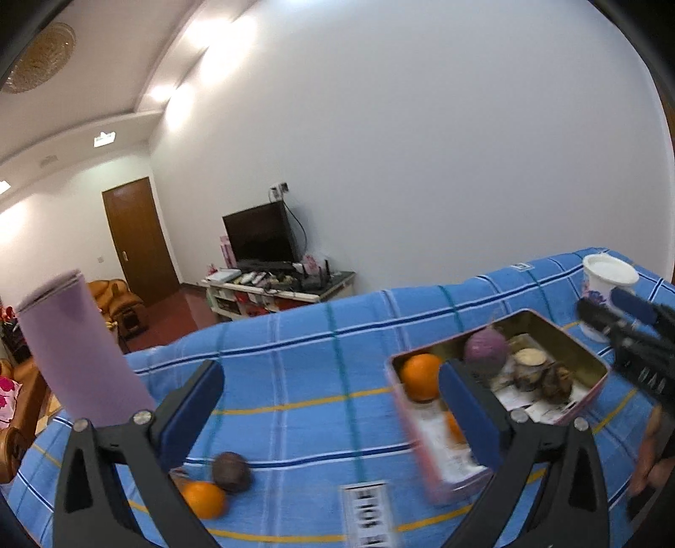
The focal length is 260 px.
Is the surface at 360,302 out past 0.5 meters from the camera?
no
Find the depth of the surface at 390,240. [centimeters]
roughly 140 centimeters
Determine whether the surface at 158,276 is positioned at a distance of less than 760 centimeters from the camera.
yes
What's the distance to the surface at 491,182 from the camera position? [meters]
roughly 0.94 meters
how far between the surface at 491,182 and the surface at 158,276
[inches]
roughly 176 inches
